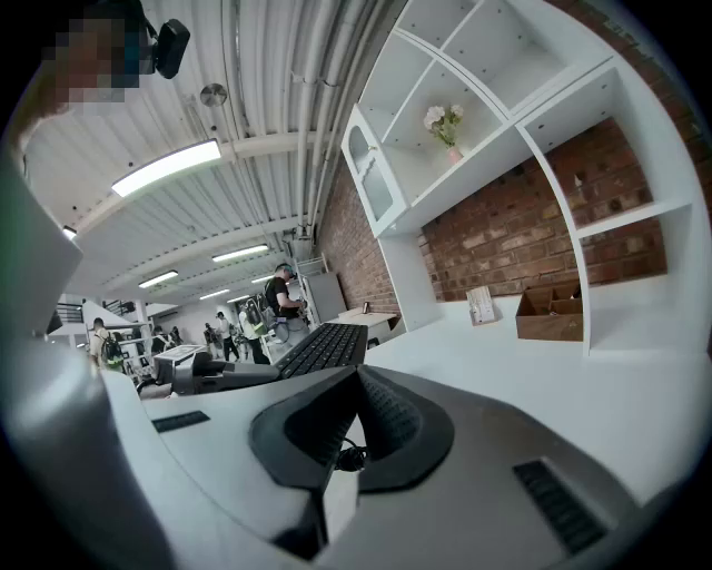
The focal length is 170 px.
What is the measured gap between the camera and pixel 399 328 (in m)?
1.246

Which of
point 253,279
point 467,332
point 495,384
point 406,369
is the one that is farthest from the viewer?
point 253,279

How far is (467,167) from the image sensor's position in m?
0.363

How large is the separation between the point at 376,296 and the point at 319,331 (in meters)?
1.424

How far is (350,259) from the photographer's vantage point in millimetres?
2231

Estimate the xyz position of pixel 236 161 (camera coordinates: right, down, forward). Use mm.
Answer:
(-1295, -1278, 1326)

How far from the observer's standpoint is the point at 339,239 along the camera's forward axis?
2436 mm

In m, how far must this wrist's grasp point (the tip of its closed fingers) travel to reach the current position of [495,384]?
0.404

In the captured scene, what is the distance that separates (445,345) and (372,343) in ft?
2.738

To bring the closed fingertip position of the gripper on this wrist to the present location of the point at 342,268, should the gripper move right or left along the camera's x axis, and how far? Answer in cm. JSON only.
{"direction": "left", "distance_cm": 26.2}

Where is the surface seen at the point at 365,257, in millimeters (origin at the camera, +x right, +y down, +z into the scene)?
(74, -269, 1810)

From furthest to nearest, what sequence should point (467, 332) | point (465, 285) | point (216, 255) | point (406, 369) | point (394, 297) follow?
point (216, 255), point (394, 297), point (465, 285), point (467, 332), point (406, 369)

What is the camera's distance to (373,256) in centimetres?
163.7

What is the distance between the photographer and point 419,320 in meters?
0.847

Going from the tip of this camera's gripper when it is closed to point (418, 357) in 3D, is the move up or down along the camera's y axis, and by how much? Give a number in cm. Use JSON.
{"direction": "down", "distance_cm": 21.2}

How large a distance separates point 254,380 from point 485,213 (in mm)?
884

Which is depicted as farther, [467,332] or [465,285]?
[465,285]

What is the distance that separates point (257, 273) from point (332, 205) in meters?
2.996

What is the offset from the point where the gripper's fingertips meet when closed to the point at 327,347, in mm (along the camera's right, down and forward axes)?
(-54, 77, 213)

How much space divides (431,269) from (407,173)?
583 millimetres

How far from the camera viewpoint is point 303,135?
48.67 inches

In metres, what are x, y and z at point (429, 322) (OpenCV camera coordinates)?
(0.387, 0.216, 0.863)

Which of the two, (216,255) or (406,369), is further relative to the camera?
(216,255)

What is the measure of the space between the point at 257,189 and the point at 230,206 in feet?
1.898

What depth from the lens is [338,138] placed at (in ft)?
4.695

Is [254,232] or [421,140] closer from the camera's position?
[421,140]

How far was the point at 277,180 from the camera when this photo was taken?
7.200 feet
